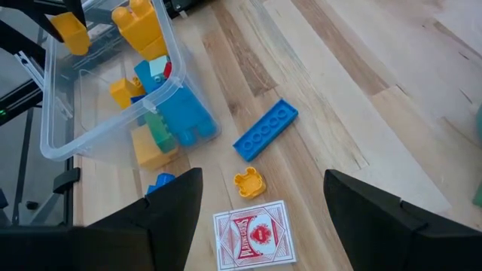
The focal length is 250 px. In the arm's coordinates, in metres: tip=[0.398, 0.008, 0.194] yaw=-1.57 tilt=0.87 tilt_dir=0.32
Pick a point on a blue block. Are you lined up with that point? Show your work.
Blue block: at (250, 145)
Where the gripper would land if lowered vertically: (312, 225)
Error right in the picture ≈ -0.069 m
Error up in the picture ≈ 0.105 m
Picture right, in the arm's axes = (cos(yaw), sin(yaw)) = (cos(-1.57), sin(-1.57)) = (0.001, -1.000)
Picture up, in the arm's axes = (-sin(yaw), cos(yaw)) = (1.000, 0.001)
Move = error right × picture right + error up × picture up = -0.069 × (0.001, -1.000) + 0.105 × (1.000, 0.001) = (0.105, 0.069) m
Target = tip + move = (0.398, 0.008) + (0.105, 0.069) = (0.503, 0.077) m
Length of the move = √(0.105² + 0.069²) = 0.126 m
Lined up (within 0.02 m)? 0.126 ≥ 0.02, so no
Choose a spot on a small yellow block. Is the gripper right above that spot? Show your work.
Small yellow block: at (250, 183)
Where the gripper would land if lowered vertically: (312, 225)
Error right in the picture ≈ -0.071 m
Error up in the picture ≈ 0.053 m
Picture right, in the arm's axes = (cos(yaw), sin(yaw)) = (cos(-1.57), sin(-1.57)) = (0.001, -1.000)
Picture up, in the arm's axes = (-sin(yaw), cos(yaw)) = (1.000, 0.001)
Move = error right × picture right + error up × picture up = -0.071 × (0.001, -1.000) + 0.053 × (1.000, 0.001) = (0.053, 0.071) m
Target = tip + move = (0.398, 0.008) + (0.053, 0.071) = (0.451, 0.079) m
Length of the move = √(0.053² + 0.071²) = 0.089 m
Lined up (within 0.02 m)? 0.089 ≥ 0.02, so no
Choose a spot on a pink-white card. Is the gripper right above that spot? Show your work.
Pink-white card: at (251, 229)
Where the gripper would land if lowered vertically: (312, 225)
Error right in the picture ≈ -0.067 m
Error up in the picture ≈ -0.004 m
Picture right, in the arm's axes = (cos(yaw), sin(yaw)) = (cos(-1.57), sin(-1.57)) = (0.001, -1.000)
Picture up, in the arm's axes = (-sin(yaw), cos(yaw)) = (1.000, 0.001)
Move = error right × picture right + error up × picture up = -0.067 × (0.001, -1.000) + (-0.004) × (1.000, 0.001) = (-0.004, 0.067) m
Target = tip + move = (0.398, 0.008) + (-0.004, 0.067) = (0.394, 0.075) m
Length of the move = √((-0.004)² + 0.067²) = 0.067 m
Lined up (within 0.02 m)? 0.067 ≥ 0.02, so no
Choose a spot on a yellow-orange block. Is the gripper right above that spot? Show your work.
Yellow-orange block: at (124, 90)
Where the gripper would land if lowered vertically: (312, 225)
Error right in the picture ≈ -0.263 m
Error up in the picture ≈ 0.208 m
Picture right, in the arm's axes = (cos(yaw), sin(yaw)) = (cos(-1.57), sin(-1.57)) = (0.001, -1.000)
Picture up, in the arm's axes = (-sin(yaw), cos(yaw)) = (1.000, 0.001)
Move = error right × picture right + error up × picture up = -0.263 × (0.001, -1.000) + 0.208 × (1.000, 0.001) = (0.208, 0.263) m
Target = tip + move = (0.398, 0.008) + (0.208, 0.263) = (0.606, 0.271) m
Length of the move = √(0.208² + 0.263²) = 0.335 m
Lined up (within 0.02 m)? 0.335 ≥ 0.02, so no
